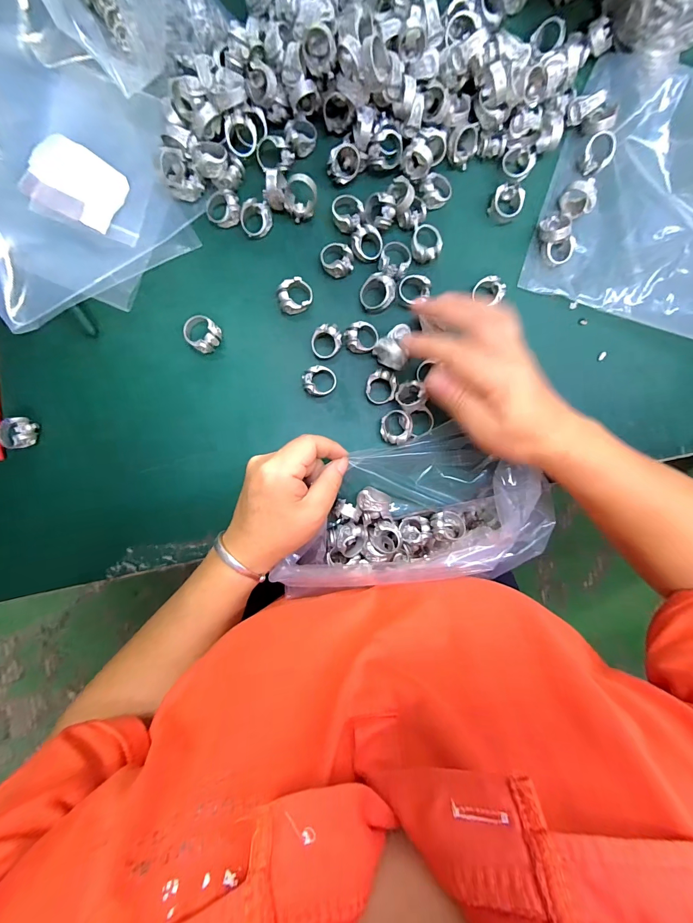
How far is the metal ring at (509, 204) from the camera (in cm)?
31.4
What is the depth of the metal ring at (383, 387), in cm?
31.7
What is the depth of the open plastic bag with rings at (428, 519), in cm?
30.4
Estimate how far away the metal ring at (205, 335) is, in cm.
30.7
